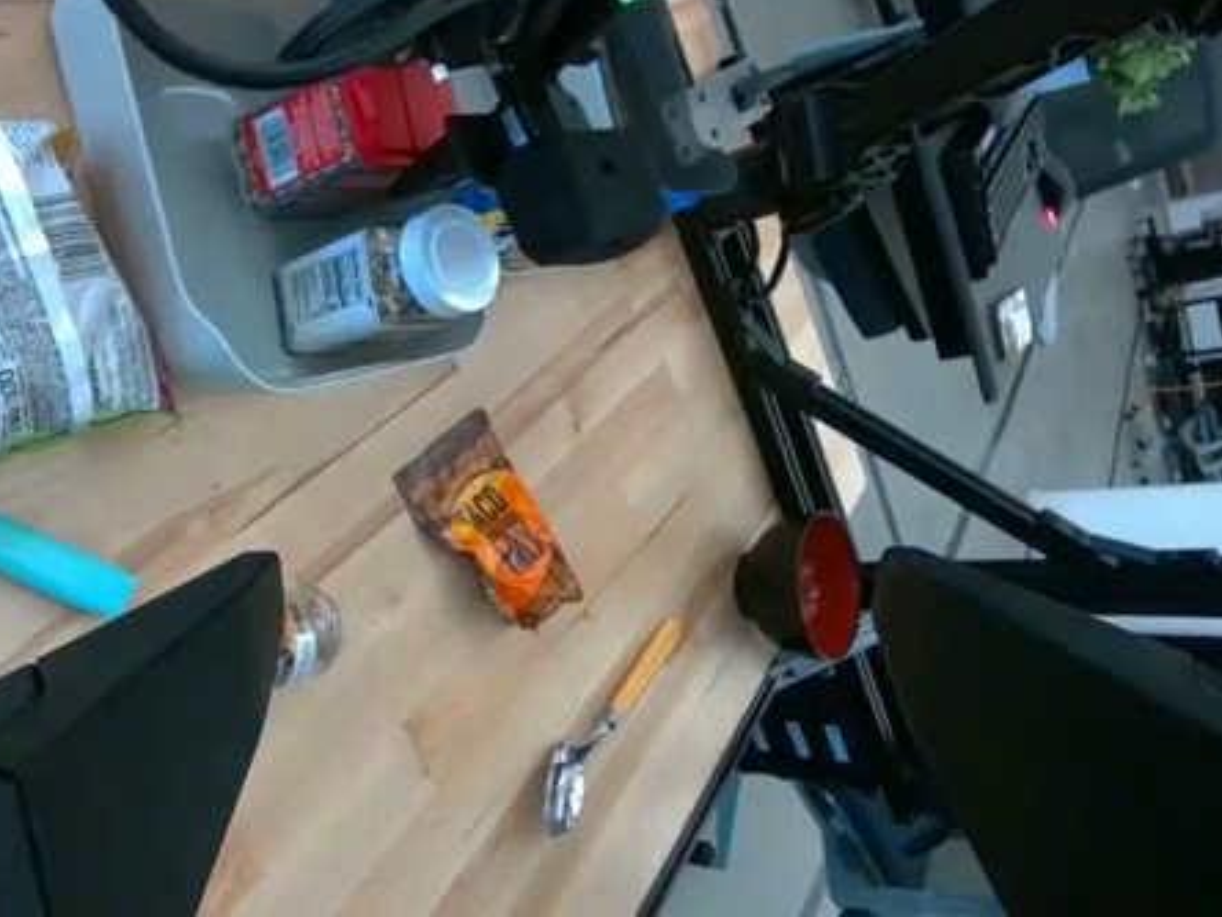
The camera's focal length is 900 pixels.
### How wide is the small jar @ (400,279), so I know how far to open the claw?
1.8 inches

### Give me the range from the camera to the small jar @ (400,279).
14.1 inches

